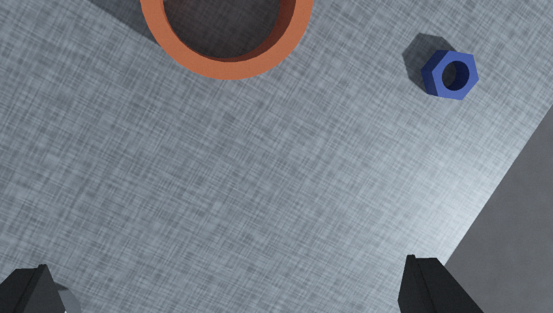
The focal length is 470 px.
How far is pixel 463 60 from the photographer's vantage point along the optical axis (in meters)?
0.33

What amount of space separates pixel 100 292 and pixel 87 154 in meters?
0.10

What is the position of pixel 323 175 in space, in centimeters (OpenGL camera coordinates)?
(3.5, -1.4, -34.8)

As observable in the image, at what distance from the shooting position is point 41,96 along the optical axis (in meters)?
0.30

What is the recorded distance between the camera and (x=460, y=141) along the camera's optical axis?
14.25 inches

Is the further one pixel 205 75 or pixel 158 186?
pixel 158 186

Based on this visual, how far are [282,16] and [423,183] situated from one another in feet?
0.55

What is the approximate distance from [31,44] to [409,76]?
253 millimetres

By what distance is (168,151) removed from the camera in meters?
0.32

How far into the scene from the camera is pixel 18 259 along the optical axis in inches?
12.72

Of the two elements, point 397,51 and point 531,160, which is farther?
point 531,160

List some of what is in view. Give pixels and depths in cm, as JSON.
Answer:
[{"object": "nut", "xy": [460, 80], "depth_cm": 34.0}]

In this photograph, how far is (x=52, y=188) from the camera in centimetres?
31.5

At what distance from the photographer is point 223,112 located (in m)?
0.32

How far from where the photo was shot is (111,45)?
0.30 m

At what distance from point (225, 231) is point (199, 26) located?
0.475 ft

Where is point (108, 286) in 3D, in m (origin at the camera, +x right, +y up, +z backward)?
(-0.121, -0.093, -0.339)

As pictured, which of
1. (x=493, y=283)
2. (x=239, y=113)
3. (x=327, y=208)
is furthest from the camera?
(x=493, y=283)
